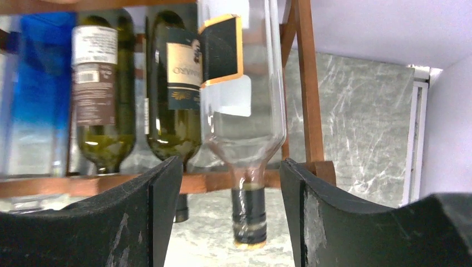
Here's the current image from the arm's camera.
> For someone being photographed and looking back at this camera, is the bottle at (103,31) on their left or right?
right
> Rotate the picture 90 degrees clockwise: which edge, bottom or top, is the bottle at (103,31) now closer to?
top
